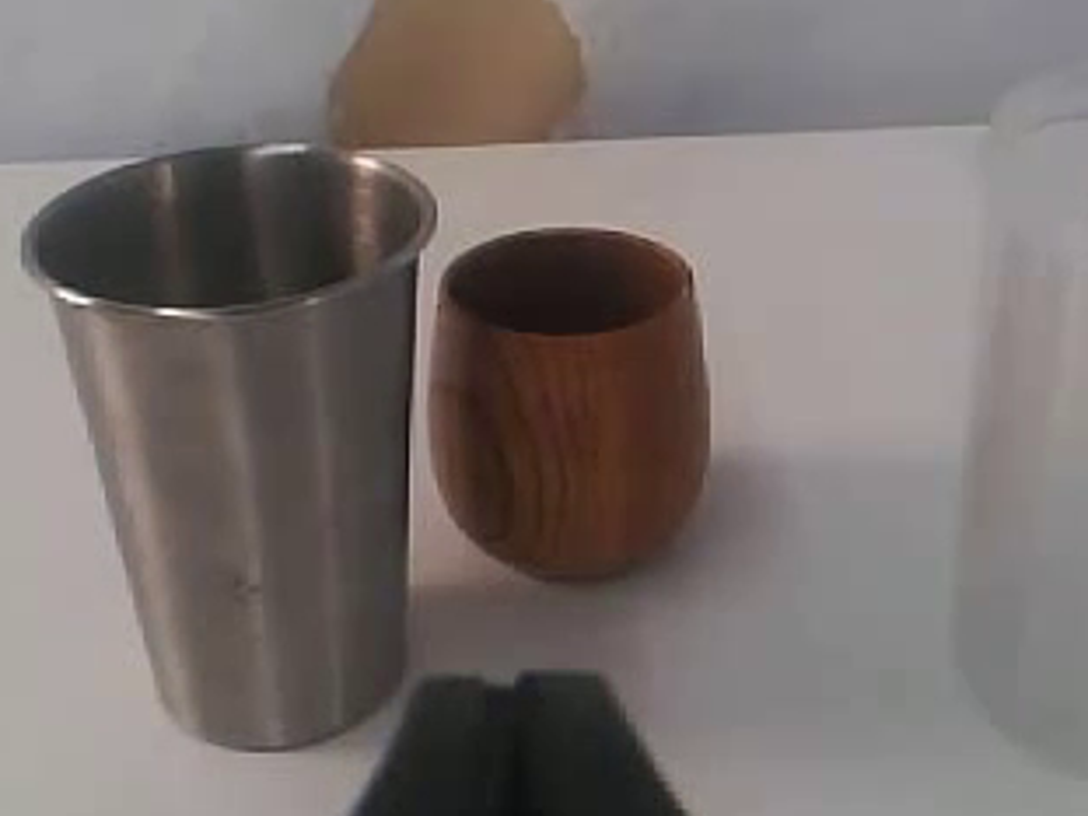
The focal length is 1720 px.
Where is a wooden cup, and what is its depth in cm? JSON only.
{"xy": [568, 351], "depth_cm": 42.2}
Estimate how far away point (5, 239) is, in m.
0.671
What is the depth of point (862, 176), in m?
0.706
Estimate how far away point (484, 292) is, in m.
0.463
